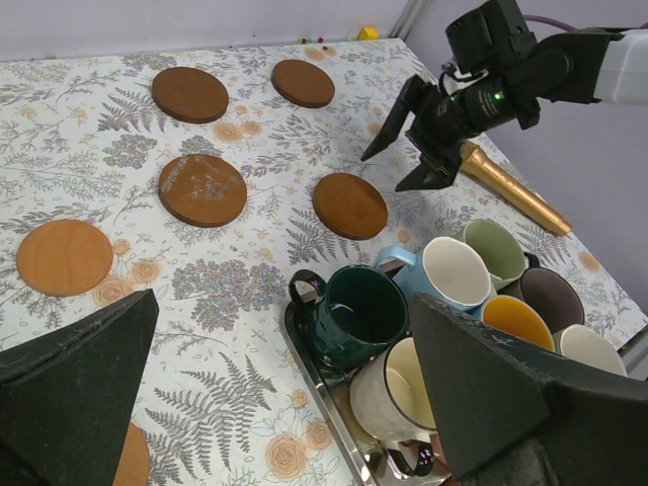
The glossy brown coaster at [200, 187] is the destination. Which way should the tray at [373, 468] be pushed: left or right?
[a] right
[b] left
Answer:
[b]
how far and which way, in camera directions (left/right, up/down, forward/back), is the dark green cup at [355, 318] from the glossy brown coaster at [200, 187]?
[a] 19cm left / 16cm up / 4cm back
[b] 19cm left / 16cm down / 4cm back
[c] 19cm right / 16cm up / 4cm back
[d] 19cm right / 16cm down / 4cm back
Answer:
[d]
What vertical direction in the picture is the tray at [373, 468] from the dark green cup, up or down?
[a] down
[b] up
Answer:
[a]
